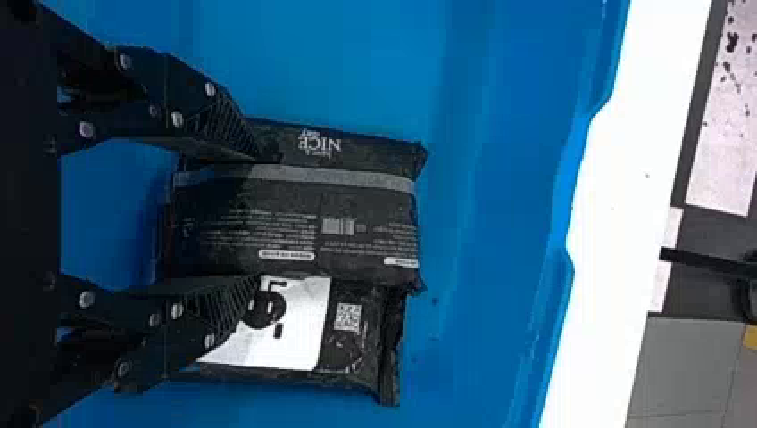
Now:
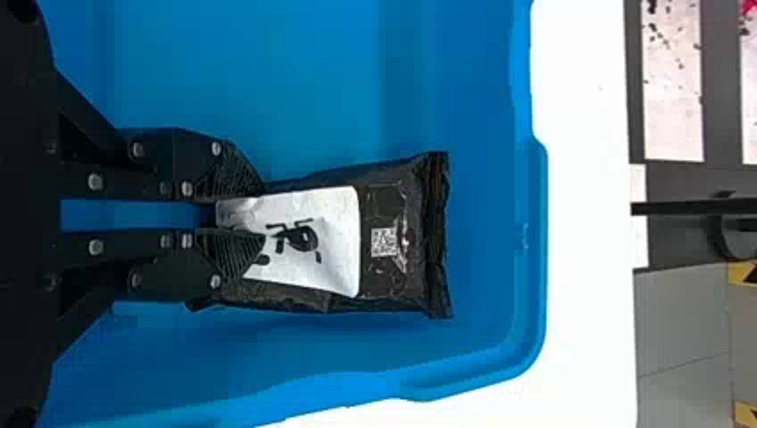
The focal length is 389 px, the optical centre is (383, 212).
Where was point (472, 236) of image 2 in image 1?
[484, 322]
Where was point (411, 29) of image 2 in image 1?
[467, 103]
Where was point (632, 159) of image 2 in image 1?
[672, 202]
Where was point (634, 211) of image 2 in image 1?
[662, 256]
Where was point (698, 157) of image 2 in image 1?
[742, 211]
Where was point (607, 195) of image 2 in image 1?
[630, 282]
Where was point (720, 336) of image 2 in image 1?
[722, 395]
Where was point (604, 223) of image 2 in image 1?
[620, 309]
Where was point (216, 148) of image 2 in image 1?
moved
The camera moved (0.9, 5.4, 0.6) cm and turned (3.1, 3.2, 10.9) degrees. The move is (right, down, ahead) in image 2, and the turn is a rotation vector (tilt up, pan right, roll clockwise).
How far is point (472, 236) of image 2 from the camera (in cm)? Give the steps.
In image 1: (484, 322)
Lens distortion: small
Without the rotation = (484, 322) rotated by (-3.1, -3.2, -10.9) degrees = (483, 324)
Parallax in y = 324 − 236 = 88 px
Pixels from centre = 324 − 212 = 112 px
Depth = (focal length × move down − pixels from centre × move ahead) ÷ parallax = (389 × 5.4 − 112 × 0.6) ÷ 88 = (2100.6 − 67.2) ÷ 88 = 2033.4 ÷ 88 = 23.1 cm
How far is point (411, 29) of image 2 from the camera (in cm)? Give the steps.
In image 1: (467, 103)
Lens distortion: small
Without the rotation = (467, 103) rotated by (-3.1, -3.2, -10.9) degrees = (424, 115)
Parallax in y = 115 − 29 = 86 px
Pixels from centre = 115 − 212 = -97 px
Depth = (focal length × move down − pixels from centre × move ahead) ÷ parallax = (389 × 5.4 − (-97) × 0.6) ÷ 86 = (2100.6 − (-58.2)) ÷ 86 = 2158.8 ÷ 86 = 25.1 cm
